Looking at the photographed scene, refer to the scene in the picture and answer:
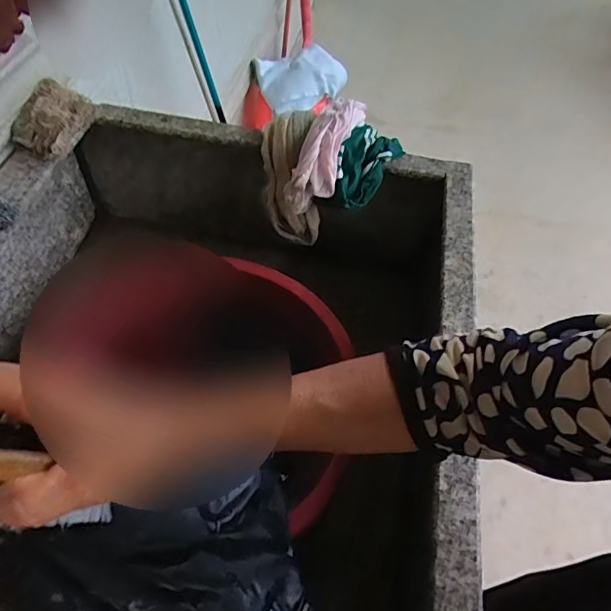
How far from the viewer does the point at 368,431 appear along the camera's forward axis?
29.9 centimetres

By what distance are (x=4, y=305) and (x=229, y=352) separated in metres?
0.306

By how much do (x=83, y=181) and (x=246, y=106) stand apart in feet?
3.311

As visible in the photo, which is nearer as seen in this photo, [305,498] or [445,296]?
[305,498]

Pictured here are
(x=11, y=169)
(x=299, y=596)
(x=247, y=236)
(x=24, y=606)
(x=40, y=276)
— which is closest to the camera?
(x=24, y=606)

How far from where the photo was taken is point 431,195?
2.227 ft

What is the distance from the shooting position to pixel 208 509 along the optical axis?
0.381 metres

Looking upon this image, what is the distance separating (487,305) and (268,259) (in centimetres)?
91.7

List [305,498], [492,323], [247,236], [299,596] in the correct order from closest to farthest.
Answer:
[299,596], [305,498], [247,236], [492,323]

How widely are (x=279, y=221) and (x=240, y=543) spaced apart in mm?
443

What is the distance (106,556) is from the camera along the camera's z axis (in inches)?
11.57

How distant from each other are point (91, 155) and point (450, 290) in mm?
559

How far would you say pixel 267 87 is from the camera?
5.306ft

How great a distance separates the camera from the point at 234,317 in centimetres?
64.5

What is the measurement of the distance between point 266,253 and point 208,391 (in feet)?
0.918

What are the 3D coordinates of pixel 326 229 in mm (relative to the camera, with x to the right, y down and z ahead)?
(32, -114, 742)

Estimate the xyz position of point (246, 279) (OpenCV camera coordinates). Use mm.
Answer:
(-78, -35, 650)

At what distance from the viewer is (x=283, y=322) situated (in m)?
0.628

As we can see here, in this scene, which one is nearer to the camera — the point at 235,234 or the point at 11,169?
the point at 11,169

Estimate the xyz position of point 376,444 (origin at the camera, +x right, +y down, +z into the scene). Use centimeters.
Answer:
(4.4, 8.6, 30.8)

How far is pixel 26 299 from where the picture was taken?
696 mm

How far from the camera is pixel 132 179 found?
76.4 cm
